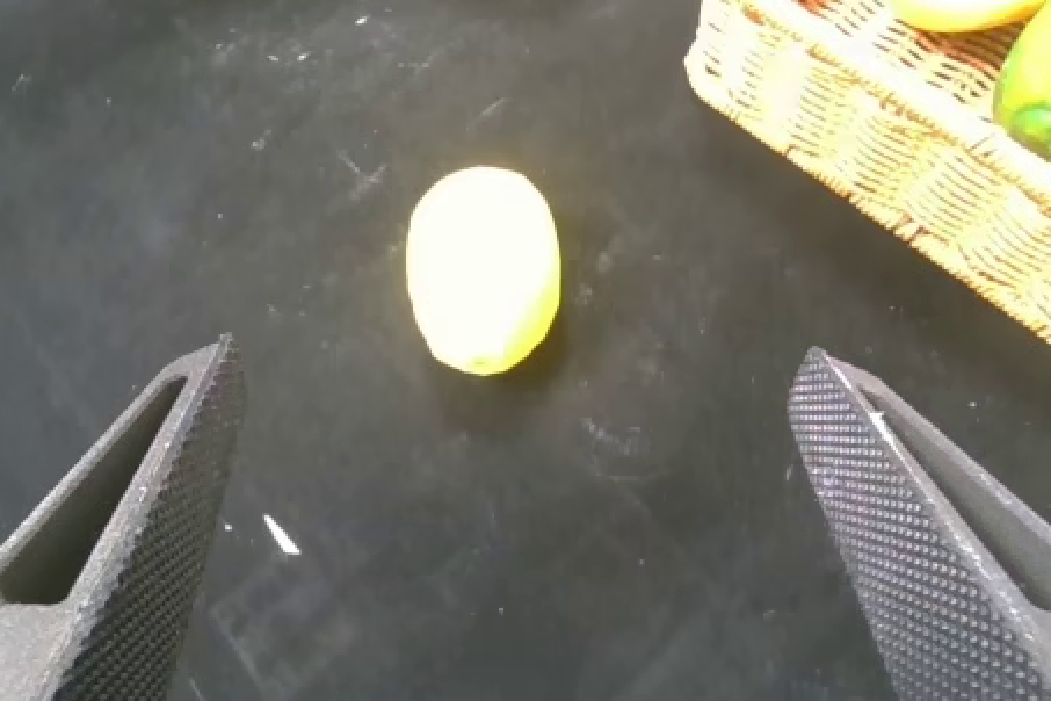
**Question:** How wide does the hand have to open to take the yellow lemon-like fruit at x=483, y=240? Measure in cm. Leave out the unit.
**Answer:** 5.9

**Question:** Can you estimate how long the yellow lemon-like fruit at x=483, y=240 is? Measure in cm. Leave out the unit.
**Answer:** 8.3

